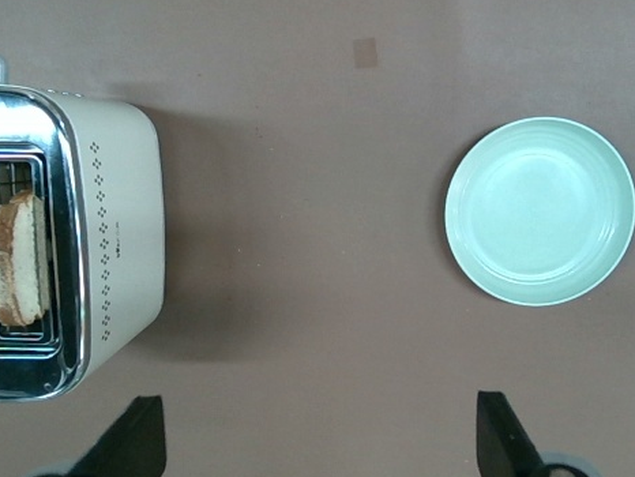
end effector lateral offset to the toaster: 20.2 cm left
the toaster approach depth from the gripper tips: 25.3 cm
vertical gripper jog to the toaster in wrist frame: 8.2 cm up
